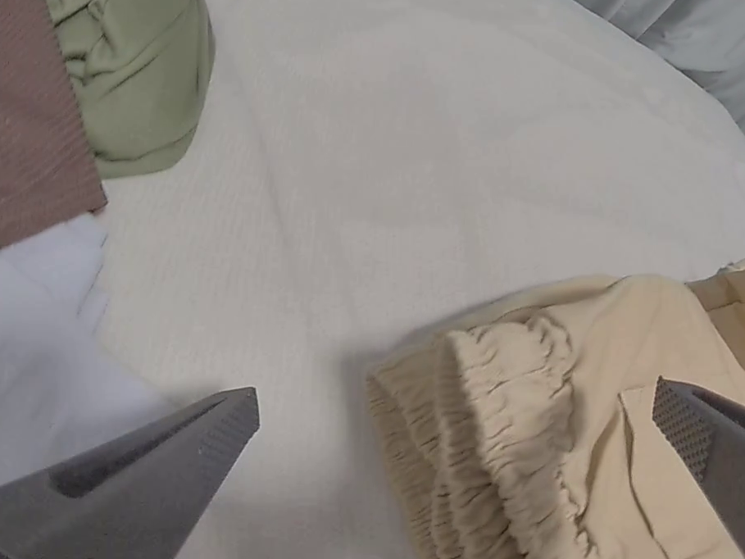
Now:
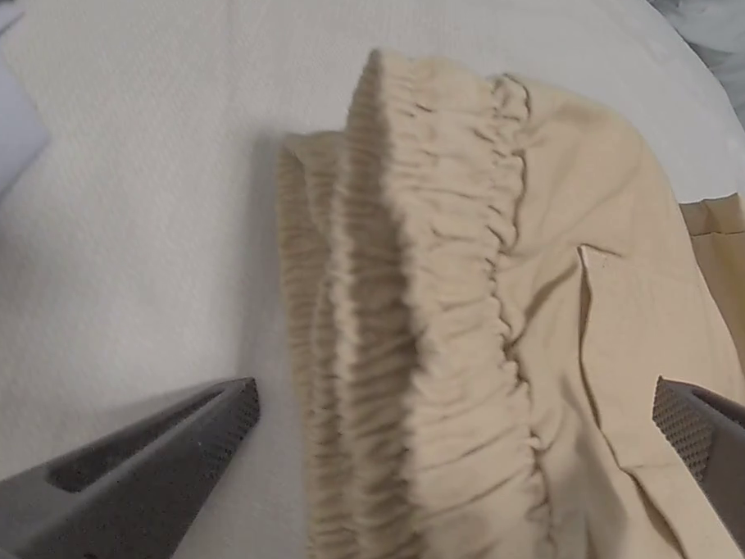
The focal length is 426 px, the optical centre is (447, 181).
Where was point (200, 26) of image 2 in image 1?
[264, 262]
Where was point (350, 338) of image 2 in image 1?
[471, 550]
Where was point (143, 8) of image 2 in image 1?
[210, 256]
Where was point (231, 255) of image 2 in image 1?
[348, 471]
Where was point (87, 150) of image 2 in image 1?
hidden
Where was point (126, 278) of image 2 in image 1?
[276, 512]
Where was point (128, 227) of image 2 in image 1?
[264, 472]
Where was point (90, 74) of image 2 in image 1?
[188, 340]
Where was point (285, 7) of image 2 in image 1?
[329, 215]
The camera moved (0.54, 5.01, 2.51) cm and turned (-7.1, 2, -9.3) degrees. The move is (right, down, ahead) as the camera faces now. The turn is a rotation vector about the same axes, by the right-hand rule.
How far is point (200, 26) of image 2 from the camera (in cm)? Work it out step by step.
Same point in image 1: (264, 262)
Lens distortion: too large to triangulate
Depth ≈ 12.2 cm
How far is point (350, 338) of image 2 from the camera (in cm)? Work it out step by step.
Same point in image 1: (471, 550)
Lens distortion: too large to triangulate
Depth ≈ 6.6 cm
